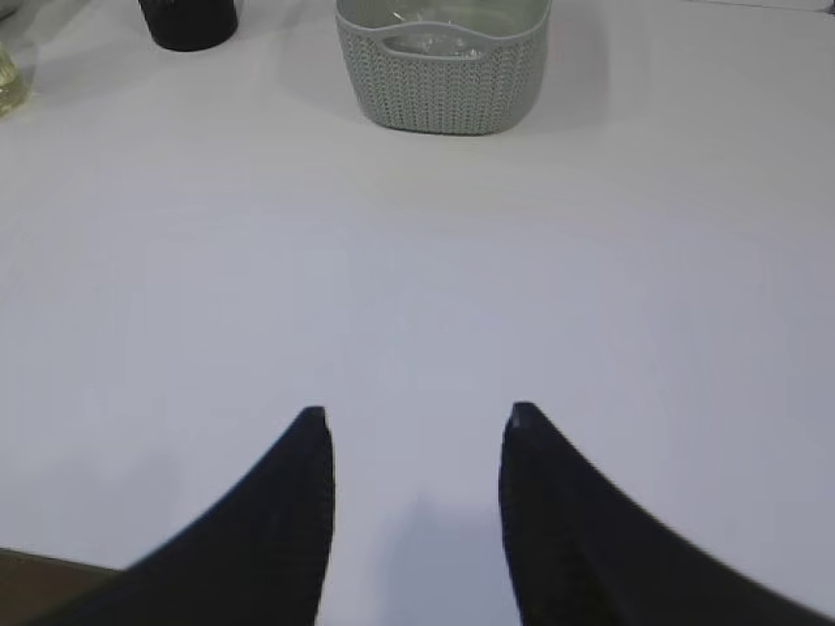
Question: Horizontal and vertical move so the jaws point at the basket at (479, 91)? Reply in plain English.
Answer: 54 mm to the right and 11 mm up to line up with the basket.

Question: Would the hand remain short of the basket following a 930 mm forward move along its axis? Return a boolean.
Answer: false

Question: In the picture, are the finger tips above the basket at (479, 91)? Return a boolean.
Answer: False.

